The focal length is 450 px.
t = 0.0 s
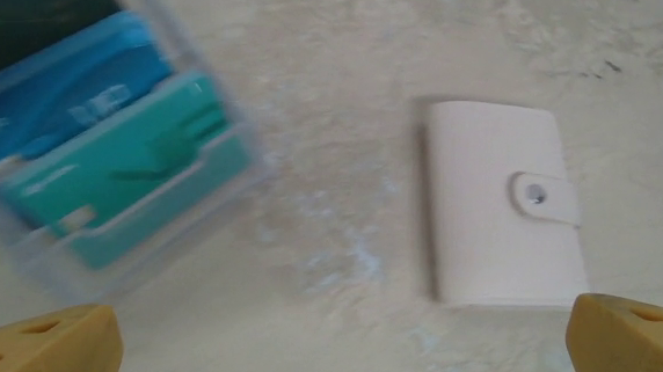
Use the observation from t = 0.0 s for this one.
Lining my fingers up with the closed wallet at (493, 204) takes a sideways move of 79 millimeters to the right.
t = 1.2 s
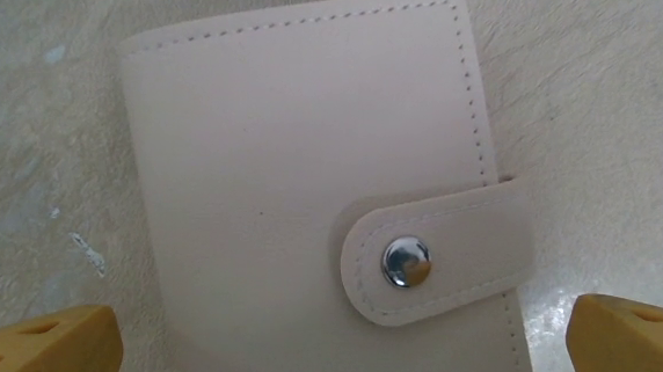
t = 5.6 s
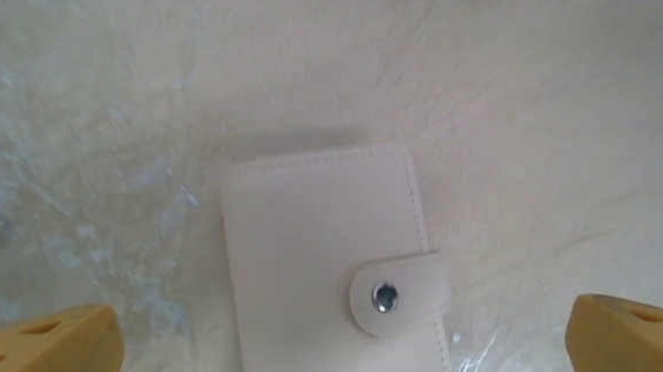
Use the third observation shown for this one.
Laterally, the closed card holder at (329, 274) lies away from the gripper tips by 3 millimeters to the left.
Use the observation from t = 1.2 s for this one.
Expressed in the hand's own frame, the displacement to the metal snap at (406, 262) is 12 millimeters to the right, 17 millimeters up and 3 millimeters back.
